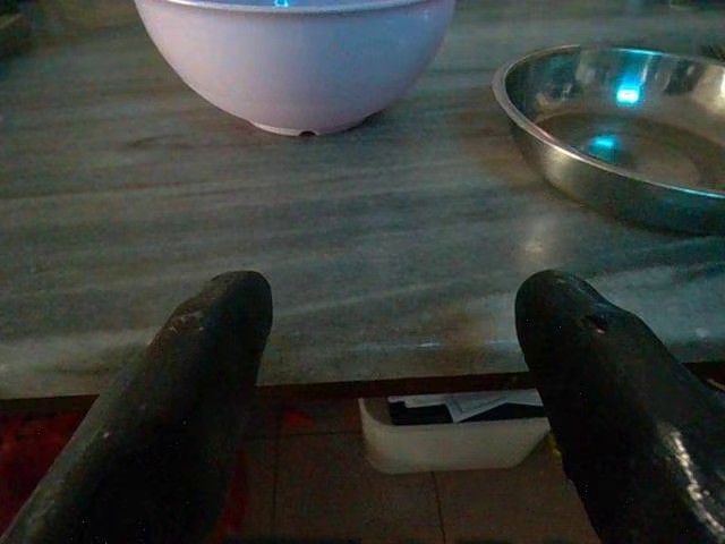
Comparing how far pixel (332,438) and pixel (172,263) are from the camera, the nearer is pixel (172,263).
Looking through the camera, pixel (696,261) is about 17.0 cm away.
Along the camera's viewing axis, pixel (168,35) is 17.5 cm out.
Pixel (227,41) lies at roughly 17.0 cm from the camera.
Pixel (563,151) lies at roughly 15.5 cm from the camera.
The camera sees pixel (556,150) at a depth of 15.6 cm.
